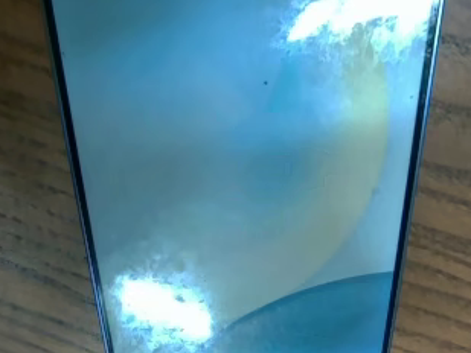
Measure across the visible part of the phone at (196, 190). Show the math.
True span ≈ 7.6 cm
Edge pixels: (76, 190), (413, 190)
Span in pixels = 413 − 76 = 337 px
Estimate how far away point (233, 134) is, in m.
0.105
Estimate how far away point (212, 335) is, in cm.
13.0
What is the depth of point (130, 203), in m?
0.112
